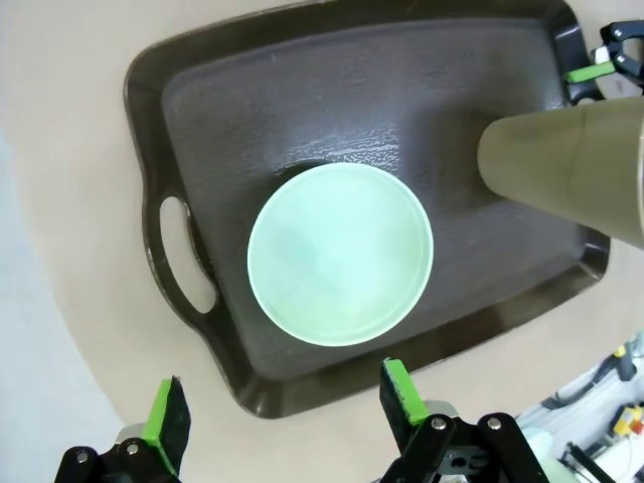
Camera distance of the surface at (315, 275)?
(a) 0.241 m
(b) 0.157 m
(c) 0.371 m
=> a
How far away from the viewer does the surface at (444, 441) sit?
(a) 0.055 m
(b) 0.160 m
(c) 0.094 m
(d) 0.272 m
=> c
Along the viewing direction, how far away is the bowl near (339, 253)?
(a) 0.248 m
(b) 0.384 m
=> a
